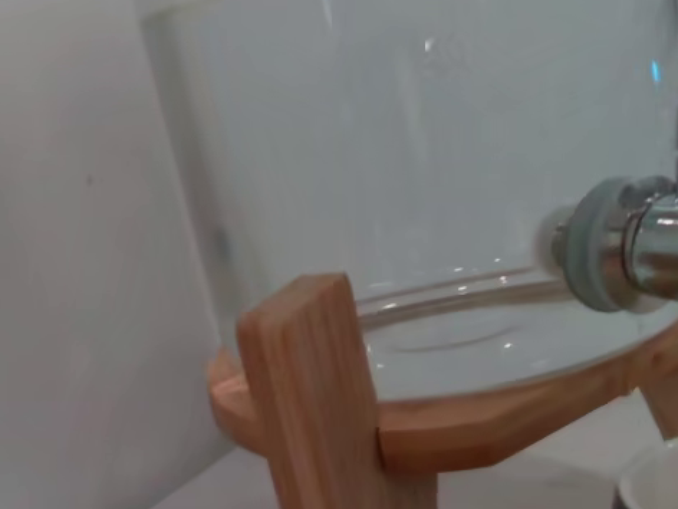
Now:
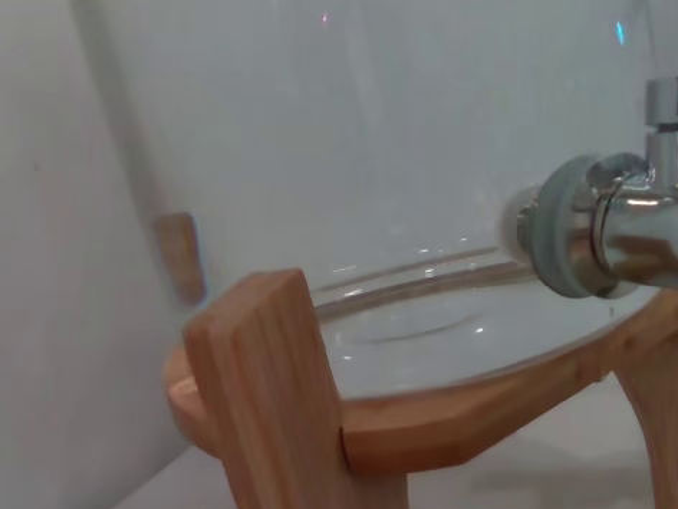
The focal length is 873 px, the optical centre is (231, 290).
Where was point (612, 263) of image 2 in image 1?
[642, 279]
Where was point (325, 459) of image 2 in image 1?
[362, 454]
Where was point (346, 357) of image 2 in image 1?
[380, 365]
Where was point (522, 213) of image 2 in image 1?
[557, 230]
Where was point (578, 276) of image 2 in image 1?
[608, 290]
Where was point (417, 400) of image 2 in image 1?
[451, 403]
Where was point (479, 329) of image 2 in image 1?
[509, 344]
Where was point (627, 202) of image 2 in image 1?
[657, 221]
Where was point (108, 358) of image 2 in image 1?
[146, 366]
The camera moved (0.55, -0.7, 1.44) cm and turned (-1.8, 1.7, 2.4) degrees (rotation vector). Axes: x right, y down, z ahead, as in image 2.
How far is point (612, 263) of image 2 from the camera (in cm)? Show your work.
Match in image 1: (642, 279)
Lens distortion: small
With the camera's turn undone = (642, 279) rotated by (1.8, -1.7, -2.4) degrees = (610, 235)
Shift in y = 235 − 263 = -28 px
Pixels from centre = 235 − 290 = -55 px
Depth = (focal length × move down − pixels from centre × move ahead) / shift = (873 × (-0.7) − (-55) × 1.44) / (-28) = (-611.1 − (-79.2)) / (-28) = -531.9 / (-28) = 19.0 cm
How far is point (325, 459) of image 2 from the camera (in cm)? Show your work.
Match in image 1: (362, 454)
Lens distortion: small
With the camera's turn undone = (362, 454) rotated by (1.8, -1.7, -2.4) degrees = (341, 420)
Shift in y = 420 − 459 = -39 px
Pixels from centre = 420 − 290 = 130 px
Depth = (focal length × move down − pixels from centre × move ahead) / shift = (873 × (-0.7) − 130 × 1.44) / (-39) = (-611.1 − 187.2) / (-39) = -798.3 / (-39) = 20.5 cm
